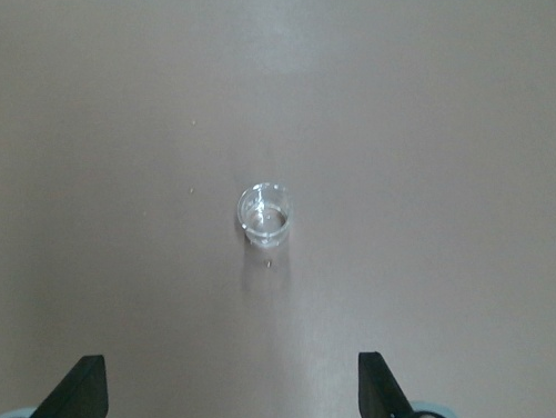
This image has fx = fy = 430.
Operator: How far from the camera would you say the point at (312, 279) is?
Options: 159 millimetres | 426 millimetres | 260 millimetres
Robot: 426 millimetres
Operator: How far from the camera would you say the point at (503, 136) is?
Options: 240 millimetres | 473 millimetres
Robot: 473 millimetres
Operator: How far from the camera would you say the point at (87, 280) is?
Options: 1237 millimetres | 726 millimetres | 2108 millimetres | 426 millimetres
Robot: 426 millimetres
Operator: How far from the camera would you say the point at (443, 276) is?
Options: 197 millimetres | 427 millimetres
Robot: 427 millimetres
